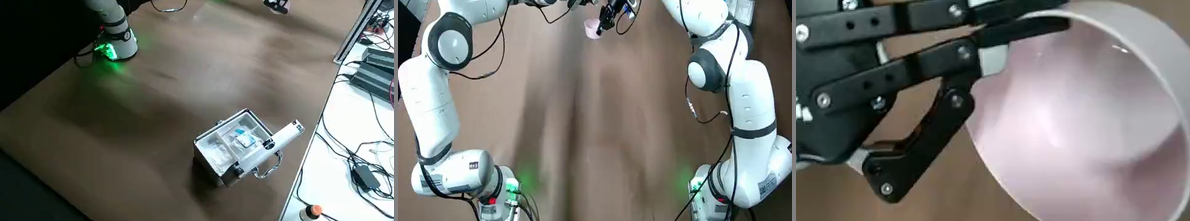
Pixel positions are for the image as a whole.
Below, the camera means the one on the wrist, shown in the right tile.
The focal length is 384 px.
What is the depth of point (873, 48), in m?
0.14
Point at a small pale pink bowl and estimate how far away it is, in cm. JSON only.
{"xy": [1094, 124], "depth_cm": 20.5}
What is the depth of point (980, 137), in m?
0.21
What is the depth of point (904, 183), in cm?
16.0
